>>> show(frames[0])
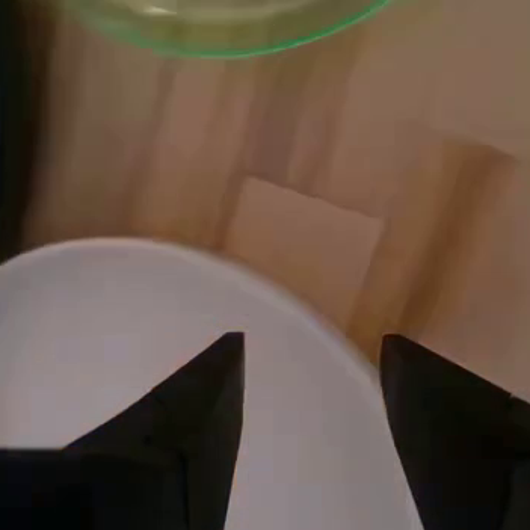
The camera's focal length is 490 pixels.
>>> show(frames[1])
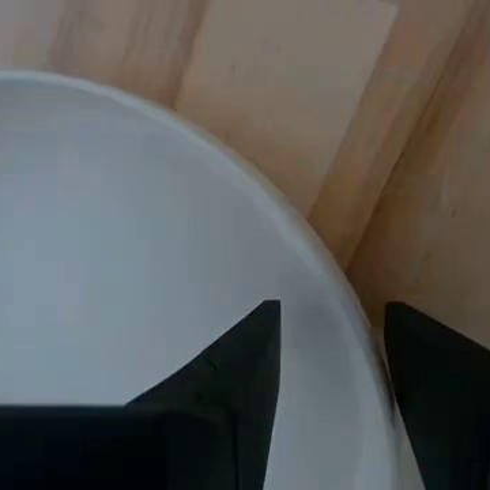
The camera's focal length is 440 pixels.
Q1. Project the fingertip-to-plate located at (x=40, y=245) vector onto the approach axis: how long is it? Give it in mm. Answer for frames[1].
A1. Something like 24 mm.

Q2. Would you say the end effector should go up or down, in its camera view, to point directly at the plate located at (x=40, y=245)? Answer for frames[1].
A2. It has to go up to point at the plate located at (x=40, y=245).

